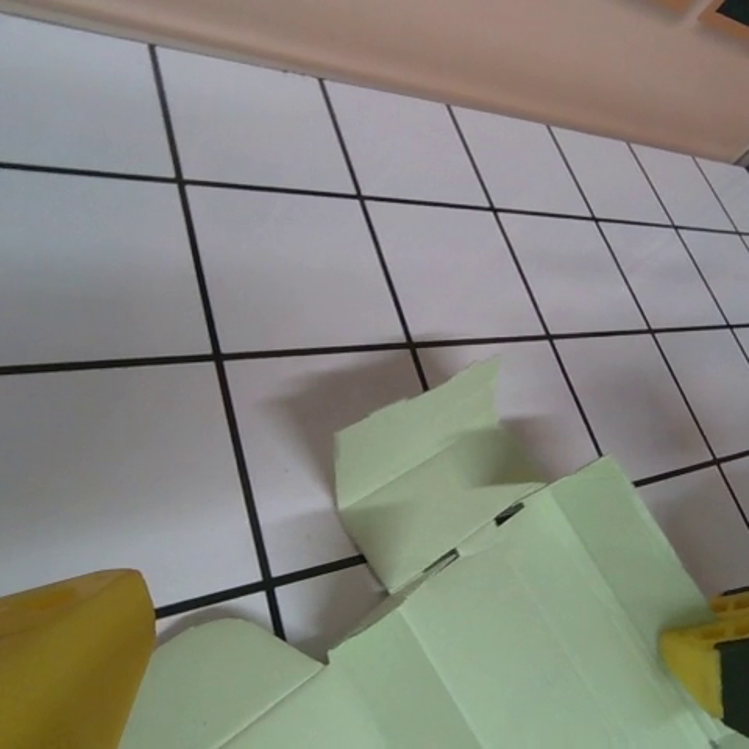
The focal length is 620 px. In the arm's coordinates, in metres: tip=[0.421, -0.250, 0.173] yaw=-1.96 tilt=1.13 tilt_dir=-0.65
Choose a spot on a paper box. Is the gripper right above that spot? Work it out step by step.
Paper box: pixel (514, 632)
Spot straight below the gripper: (225, 708)
Gap right in the picture: about 0.120 m
Gap up in the picture: about 0.037 m
Picture right, in the arm's axes = (cos(yaw), sin(yaw)) = (cos(-1.96), sin(-1.96)) = (-0.379, -0.925)
Picture up, in the arm's axes = (-sin(yaw), cos(yaw)) = (0.925, -0.379)
Move = gap right * picture right + gap up * picture up = 0.120 * (-0.379, -0.925) + 0.037 * (0.925, -0.379) = (-0.011, -0.125) m
Target = tip + move = (0.421, -0.250) + (-0.011, -0.125) = (0.410, -0.375) m
Distance to move = sqrt((-0.011)^2 + (-0.125)^2) = 0.125 m
Lined up (within 0.02 m)? 0.125 >= 0.02, so no
